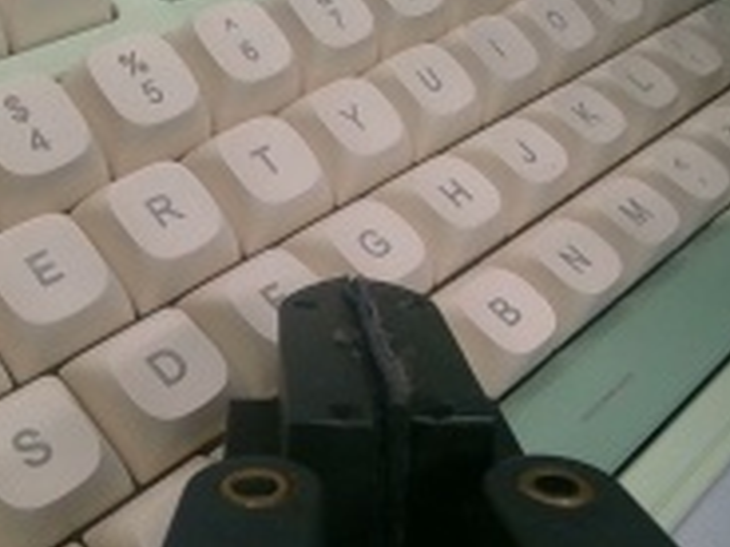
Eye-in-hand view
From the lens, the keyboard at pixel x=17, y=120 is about 11.0 centimetres away.
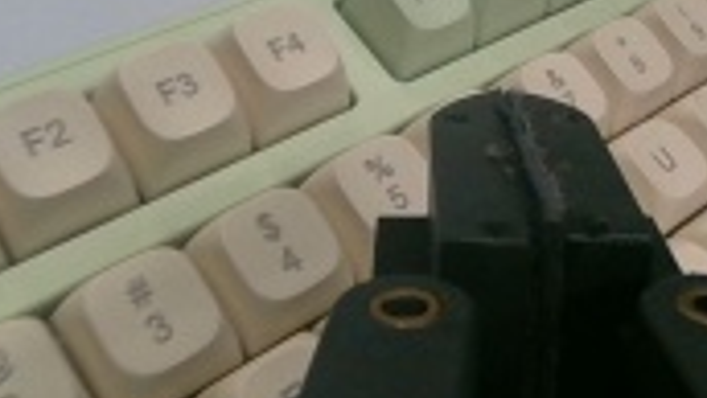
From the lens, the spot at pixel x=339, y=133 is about 13.9 centimetres away.
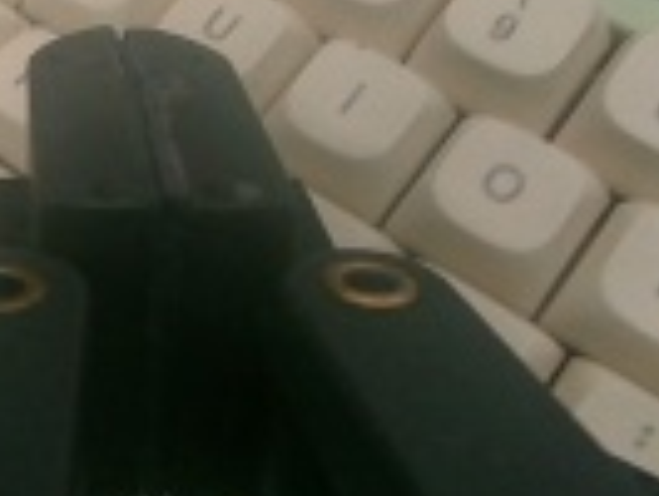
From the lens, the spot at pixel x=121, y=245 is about 8.0 centimetres away.
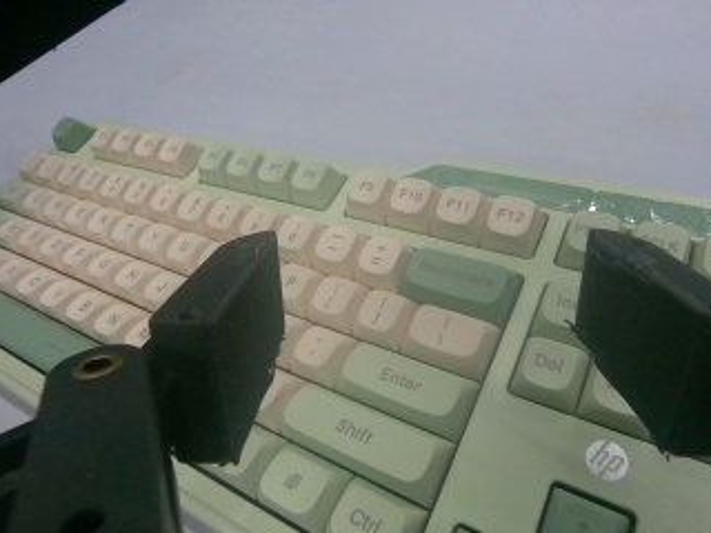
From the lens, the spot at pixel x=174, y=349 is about 7.2 centimetres away.
